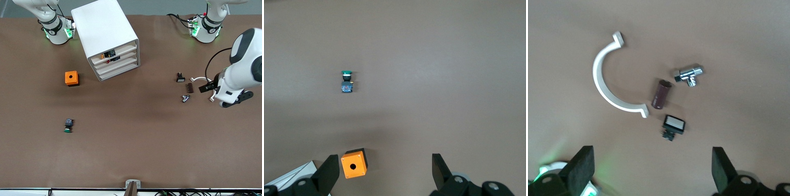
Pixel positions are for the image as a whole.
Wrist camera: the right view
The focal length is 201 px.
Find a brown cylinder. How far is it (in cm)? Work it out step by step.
Location: (662, 94)
Edges: (656, 109), (666, 81)
Span in the image = sqrt((666 - 656)**2 + (109 - 81)**2) = 30 px
Real span ~ 6.6 cm
Depth = focal length * real span / span in the image = 201 * 6.6 / 30 = 44.2 cm
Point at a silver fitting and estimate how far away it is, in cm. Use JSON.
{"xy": [689, 75], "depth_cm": 40.9}
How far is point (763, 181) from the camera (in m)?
0.520
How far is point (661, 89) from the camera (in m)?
0.425
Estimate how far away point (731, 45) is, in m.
0.389
